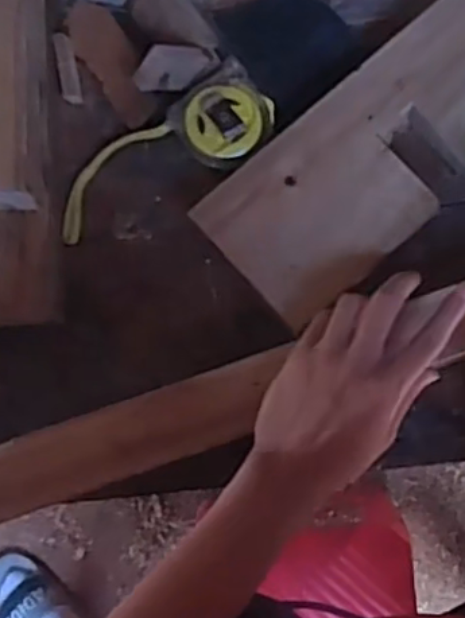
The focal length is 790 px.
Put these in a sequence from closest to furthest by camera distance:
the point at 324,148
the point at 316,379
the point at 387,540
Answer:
the point at 316,379 → the point at 324,148 → the point at 387,540

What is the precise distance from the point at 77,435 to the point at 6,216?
0.158 metres

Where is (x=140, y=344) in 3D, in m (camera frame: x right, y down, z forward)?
(-0.067, 0.028, 0.616)

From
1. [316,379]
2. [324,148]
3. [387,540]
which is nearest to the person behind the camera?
[316,379]

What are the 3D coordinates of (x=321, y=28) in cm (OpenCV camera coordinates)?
(7.2, -21.8, 64.2)

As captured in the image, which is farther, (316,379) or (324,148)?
(324,148)

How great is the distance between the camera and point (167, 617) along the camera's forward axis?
1.427ft

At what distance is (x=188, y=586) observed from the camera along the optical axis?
44.8 centimetres

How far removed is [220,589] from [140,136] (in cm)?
33.8

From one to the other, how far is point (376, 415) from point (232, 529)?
0.385 ft

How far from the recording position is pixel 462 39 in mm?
599

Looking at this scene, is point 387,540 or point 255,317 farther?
point 387,540

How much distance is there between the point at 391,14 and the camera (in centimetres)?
65.3

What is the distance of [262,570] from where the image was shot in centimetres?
47.5

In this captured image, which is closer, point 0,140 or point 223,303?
point 0,140

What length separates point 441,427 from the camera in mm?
593

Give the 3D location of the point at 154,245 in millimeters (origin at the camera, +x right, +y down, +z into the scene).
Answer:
(-56, -46, 615)

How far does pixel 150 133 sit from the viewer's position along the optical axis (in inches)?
24.39

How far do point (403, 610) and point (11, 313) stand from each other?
2.121 feet

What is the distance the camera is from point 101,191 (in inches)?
24.40

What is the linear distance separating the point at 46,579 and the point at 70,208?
0.953 meters

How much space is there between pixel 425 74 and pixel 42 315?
0.330m

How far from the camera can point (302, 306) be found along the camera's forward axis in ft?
1.852
